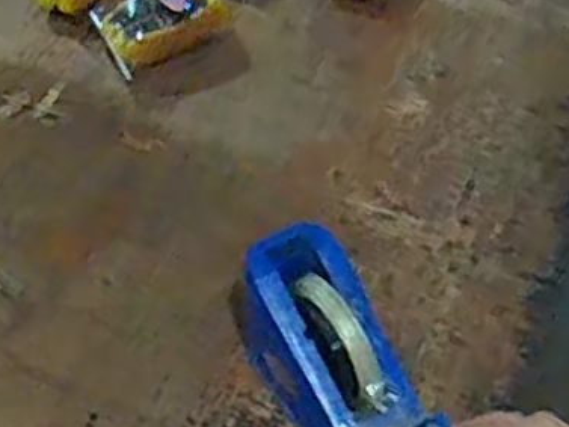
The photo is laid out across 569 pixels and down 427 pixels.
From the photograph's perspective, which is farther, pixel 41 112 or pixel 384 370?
pixel 41 112

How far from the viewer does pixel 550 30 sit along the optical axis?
2.912ft

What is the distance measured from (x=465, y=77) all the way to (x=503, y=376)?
0.306 m

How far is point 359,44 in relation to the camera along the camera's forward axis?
2.942 ft

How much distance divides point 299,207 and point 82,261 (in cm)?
19.1

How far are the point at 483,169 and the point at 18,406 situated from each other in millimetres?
438

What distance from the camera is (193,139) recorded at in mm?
822

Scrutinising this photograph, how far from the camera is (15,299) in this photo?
2.348ft

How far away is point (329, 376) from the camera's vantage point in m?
0.592

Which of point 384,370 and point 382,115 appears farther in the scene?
point 382,115

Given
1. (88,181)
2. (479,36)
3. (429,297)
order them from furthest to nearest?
(479,36) > (88,181) > (429,297)

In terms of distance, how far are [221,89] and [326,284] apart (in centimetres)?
32.7

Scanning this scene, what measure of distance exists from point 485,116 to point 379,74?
4.36 inches

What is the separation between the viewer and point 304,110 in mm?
844

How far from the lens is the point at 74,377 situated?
2.213ft

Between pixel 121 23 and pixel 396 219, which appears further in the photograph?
pixel 121 23

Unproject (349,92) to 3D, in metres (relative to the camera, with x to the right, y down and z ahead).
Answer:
(0.062, -0.115, 0.853)

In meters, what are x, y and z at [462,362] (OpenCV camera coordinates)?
(0.134, 0.113, 0.682)

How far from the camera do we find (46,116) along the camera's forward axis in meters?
0.850

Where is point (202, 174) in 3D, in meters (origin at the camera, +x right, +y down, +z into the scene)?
(-0.073, -0.035, 0.795)

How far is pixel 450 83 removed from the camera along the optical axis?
0.853 meters

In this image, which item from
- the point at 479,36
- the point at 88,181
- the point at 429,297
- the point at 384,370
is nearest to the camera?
the point at 384,370

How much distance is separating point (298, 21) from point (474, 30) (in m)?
0.176
